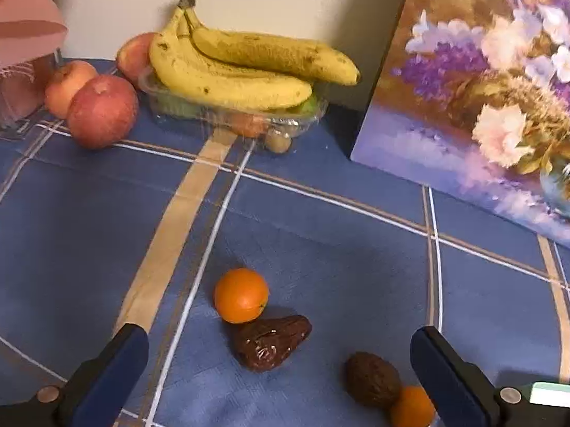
the wrinkled dark-brown date grasp width - 0.032 meters
the wrinkled dark-brown date observed depth - 0.193 meters
range to the round orange tangerine - 0.199 meters
